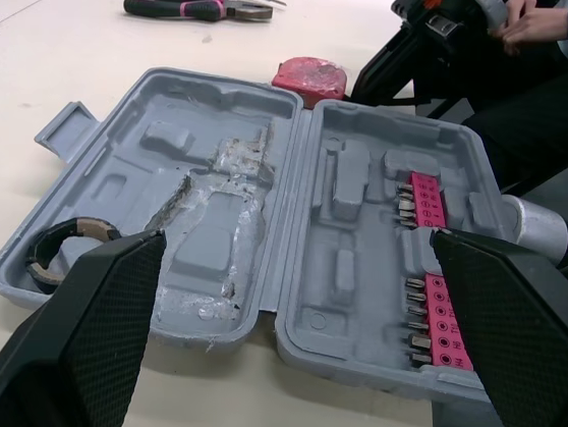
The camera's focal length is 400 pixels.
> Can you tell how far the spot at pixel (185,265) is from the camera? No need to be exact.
198 mm
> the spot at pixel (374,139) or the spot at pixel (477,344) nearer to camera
The spot at pixel (477,344)
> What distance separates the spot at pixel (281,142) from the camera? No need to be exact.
266 mm
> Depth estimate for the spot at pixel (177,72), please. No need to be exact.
294 mm
